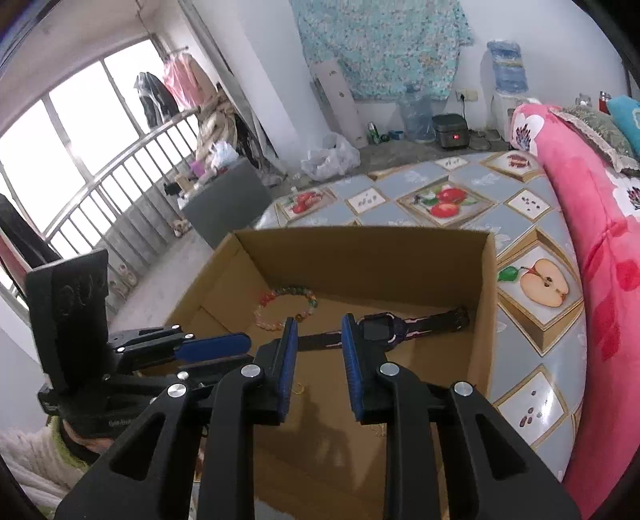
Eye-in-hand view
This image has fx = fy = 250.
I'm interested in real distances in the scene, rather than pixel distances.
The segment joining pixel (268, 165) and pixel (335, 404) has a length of 79.2 inches.
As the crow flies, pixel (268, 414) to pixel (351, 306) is 9.3 inches.
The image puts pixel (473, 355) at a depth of 6.9 inches.
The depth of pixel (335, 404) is 8.6 inches.
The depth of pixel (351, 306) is 11.5 inches.
